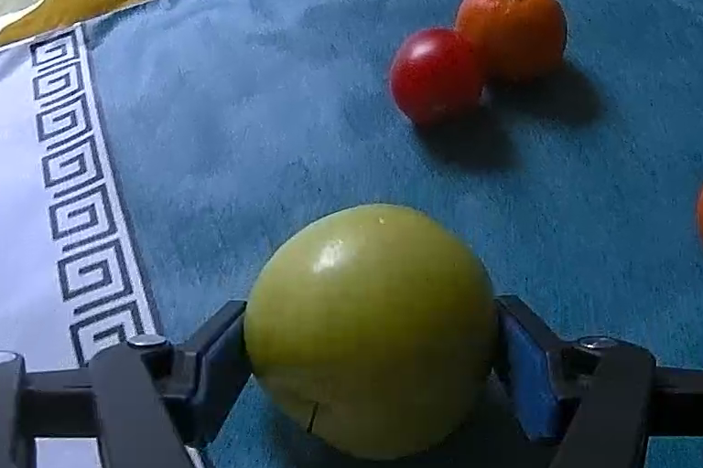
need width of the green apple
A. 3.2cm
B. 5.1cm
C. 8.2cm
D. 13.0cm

B.

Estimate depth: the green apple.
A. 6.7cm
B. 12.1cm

B.

